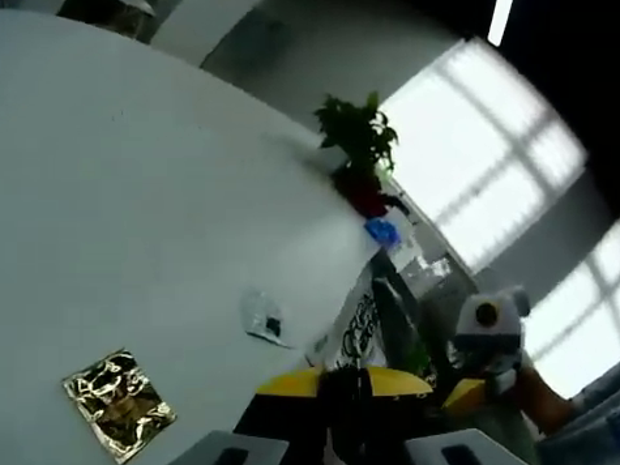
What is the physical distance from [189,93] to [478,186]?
2.25 meters

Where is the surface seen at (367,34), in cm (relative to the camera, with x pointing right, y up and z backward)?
(51.1, 198.5, -220.2)

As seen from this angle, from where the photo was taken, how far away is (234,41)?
2.60 m

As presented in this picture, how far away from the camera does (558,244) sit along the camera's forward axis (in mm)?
1742

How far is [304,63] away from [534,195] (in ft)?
8.27

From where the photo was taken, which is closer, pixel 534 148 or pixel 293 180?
pixel 293 180

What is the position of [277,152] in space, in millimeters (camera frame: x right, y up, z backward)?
(-101, 243, -812)

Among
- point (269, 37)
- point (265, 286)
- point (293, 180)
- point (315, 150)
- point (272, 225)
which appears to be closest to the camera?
point (265, 286)

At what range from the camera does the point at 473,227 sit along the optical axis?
207.6 cm

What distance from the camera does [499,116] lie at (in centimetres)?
190.3

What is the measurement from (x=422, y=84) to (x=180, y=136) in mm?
2413

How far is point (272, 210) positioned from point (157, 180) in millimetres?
231

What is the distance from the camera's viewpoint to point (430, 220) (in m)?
2.21

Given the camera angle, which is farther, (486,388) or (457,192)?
(457,192)

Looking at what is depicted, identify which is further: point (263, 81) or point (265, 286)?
point (263, 81)

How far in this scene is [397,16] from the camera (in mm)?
2079

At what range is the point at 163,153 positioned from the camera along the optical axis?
0.37 m

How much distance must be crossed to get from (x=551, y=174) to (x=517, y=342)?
2571 millimetres

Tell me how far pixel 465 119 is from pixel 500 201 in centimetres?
79.4

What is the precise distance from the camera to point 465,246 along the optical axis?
210.9cm

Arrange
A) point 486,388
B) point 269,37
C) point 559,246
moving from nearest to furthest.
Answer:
point 486,388, point 559,246, point 269,37

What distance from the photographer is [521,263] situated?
1901 millimetres

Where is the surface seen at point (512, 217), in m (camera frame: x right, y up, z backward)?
(1.739, 0.160, -1.931)
